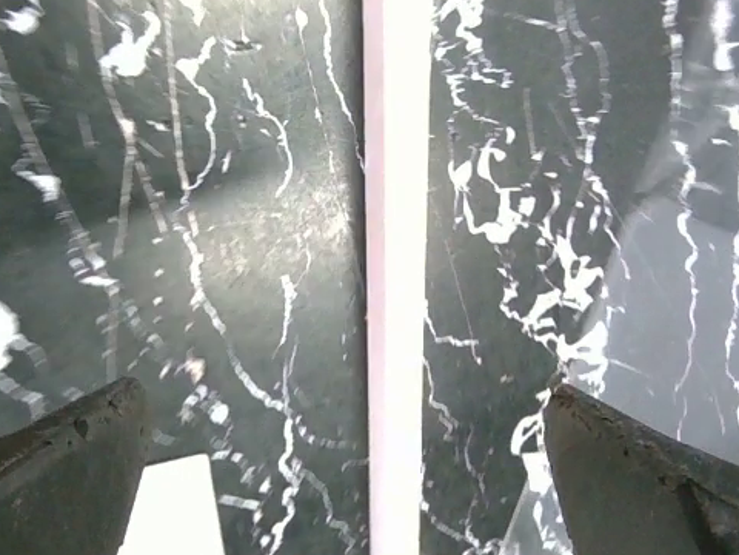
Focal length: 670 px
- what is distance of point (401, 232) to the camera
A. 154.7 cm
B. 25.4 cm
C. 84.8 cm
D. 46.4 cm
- B
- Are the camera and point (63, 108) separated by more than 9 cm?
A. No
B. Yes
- B
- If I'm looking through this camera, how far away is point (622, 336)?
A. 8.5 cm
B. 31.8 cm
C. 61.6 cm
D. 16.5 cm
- B
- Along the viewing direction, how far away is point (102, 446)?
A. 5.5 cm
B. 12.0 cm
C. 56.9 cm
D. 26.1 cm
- B
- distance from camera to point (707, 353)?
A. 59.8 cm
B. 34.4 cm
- B
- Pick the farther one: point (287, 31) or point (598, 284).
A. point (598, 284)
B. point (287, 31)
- A
